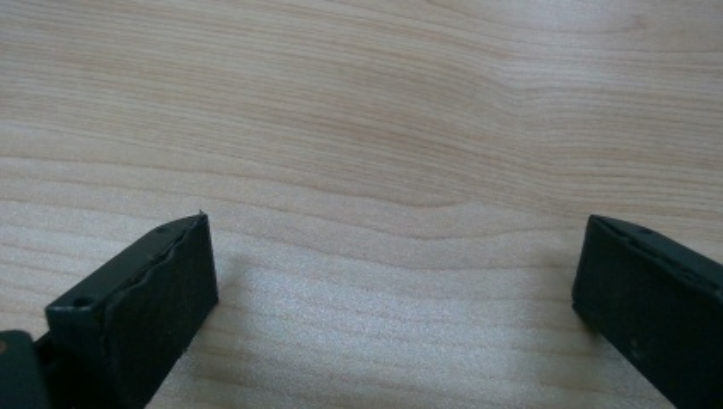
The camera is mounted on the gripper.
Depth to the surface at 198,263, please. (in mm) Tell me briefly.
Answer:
Close to 76 millimetres.
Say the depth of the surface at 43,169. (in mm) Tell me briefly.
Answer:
Depth: 113 millimetres.
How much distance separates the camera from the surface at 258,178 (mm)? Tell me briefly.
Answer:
About 112 millimetres from the camera.
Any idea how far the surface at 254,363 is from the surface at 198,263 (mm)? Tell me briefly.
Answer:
~31 millimetres
